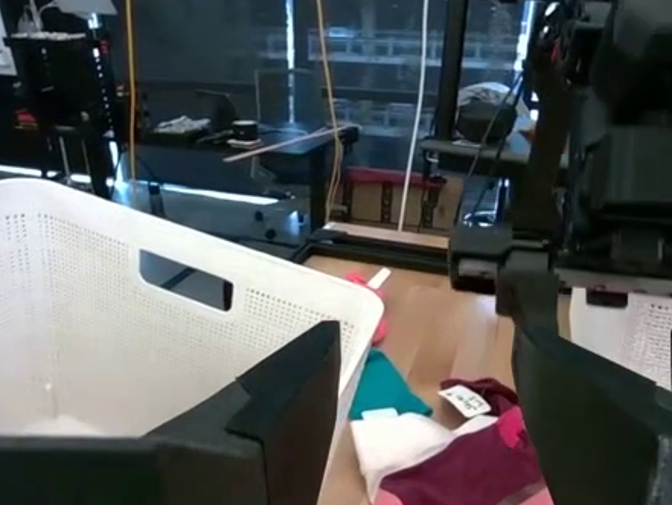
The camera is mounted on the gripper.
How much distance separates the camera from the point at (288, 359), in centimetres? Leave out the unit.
8
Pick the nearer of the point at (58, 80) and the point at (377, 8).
point at (58, 80)
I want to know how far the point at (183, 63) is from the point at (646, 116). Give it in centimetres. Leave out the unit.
371
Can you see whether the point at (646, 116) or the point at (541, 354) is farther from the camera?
point at (646, 116)
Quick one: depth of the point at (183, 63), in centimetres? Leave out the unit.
350
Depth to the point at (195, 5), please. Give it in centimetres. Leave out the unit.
336
